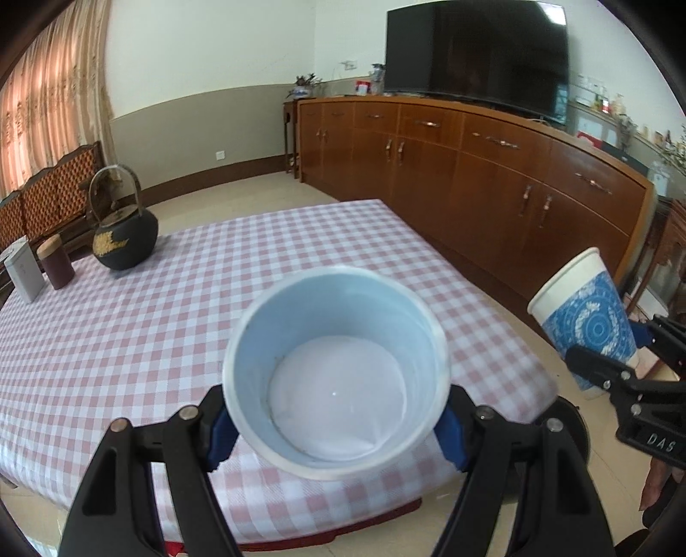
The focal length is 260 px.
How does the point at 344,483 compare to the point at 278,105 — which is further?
the point at 278,105

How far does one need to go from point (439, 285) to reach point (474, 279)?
88.0 centimetres

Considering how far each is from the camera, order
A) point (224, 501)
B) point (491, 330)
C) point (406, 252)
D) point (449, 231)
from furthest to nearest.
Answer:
1. point (449, 231)
2. point (406, 252)
3. point (491, 330)
4. point (224, 501)

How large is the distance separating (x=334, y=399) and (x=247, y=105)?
2699 mm

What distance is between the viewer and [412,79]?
1123 mm

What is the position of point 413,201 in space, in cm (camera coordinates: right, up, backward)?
(39.4, 45.5, -122.0)

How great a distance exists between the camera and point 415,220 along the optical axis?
4.132 ft

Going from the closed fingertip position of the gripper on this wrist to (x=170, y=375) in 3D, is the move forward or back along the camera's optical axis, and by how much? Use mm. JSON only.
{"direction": "forward", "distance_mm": 91}

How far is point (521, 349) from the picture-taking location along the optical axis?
24.2 cm

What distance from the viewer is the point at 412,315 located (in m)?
0.106

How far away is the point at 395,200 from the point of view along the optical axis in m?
1.330

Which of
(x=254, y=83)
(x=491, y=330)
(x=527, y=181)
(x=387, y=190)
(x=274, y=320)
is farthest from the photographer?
(x=254, y=83)

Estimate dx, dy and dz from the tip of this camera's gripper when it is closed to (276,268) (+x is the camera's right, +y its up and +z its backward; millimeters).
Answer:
(-83, 68, -233)

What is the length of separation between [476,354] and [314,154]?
199.9 centimetres

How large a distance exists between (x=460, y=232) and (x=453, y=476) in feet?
3.525

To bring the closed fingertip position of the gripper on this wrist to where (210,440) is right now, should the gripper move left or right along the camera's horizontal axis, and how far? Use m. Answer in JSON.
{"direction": "left", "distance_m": 0.040}

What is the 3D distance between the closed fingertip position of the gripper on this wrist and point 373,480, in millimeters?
111

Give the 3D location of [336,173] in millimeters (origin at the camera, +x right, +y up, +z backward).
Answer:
(7, 833, -1718)

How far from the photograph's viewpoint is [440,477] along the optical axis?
0.159 m

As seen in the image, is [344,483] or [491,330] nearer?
[344,483]

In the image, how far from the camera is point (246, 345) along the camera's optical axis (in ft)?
0.314

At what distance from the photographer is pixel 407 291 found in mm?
107

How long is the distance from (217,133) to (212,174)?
0.419 metres

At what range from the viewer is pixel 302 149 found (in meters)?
1.988

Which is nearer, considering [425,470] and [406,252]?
[425,470]

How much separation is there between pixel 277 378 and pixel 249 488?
115 mm

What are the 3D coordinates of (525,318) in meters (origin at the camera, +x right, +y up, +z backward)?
(0.786, -0.110, -0.871)
